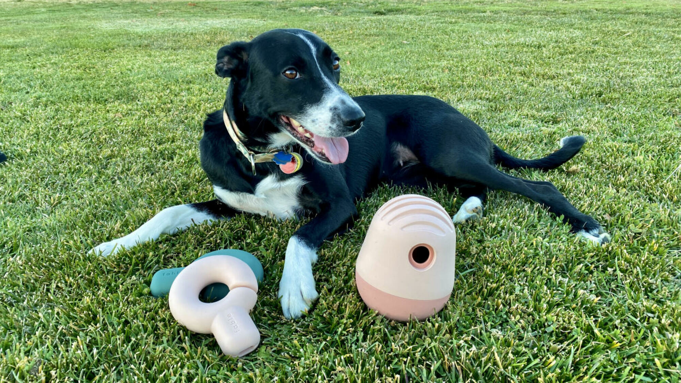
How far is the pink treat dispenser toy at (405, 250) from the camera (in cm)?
79.4
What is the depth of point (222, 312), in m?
0.798
